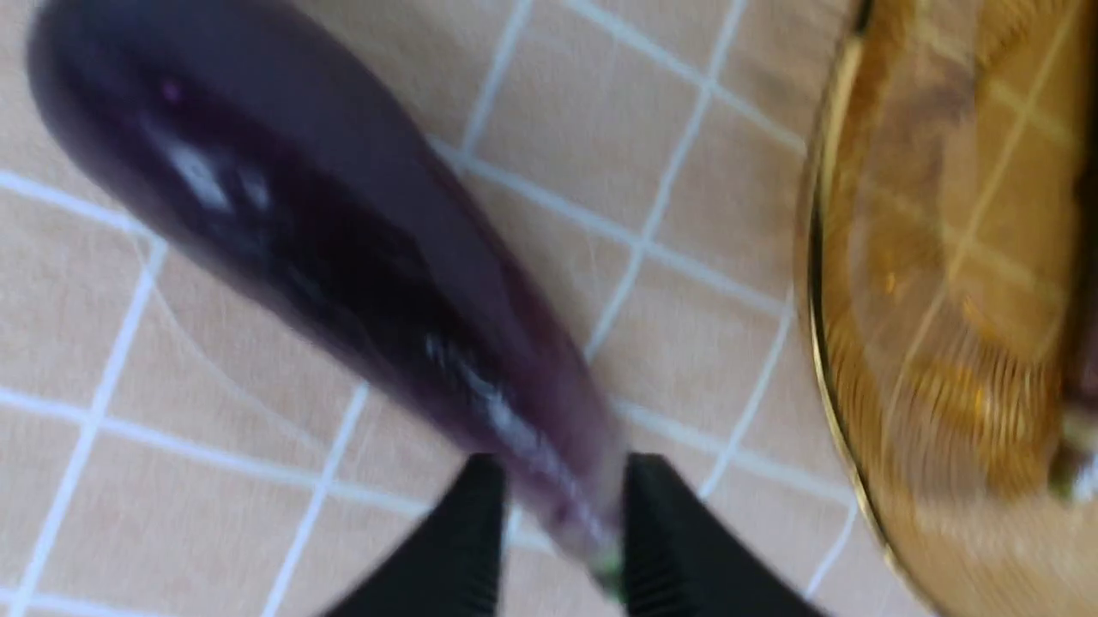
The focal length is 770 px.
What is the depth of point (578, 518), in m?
0.171
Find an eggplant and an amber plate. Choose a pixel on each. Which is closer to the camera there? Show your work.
Eggplant: at (326, 231), depth ≈ 12.9 cm
Amber plate: at (944, 258), depth ≈ 22.3 cm
Comparison: 12.9 < 22.3
Closer: eggplant
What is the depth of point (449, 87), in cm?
16.6
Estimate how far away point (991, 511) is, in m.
0.242
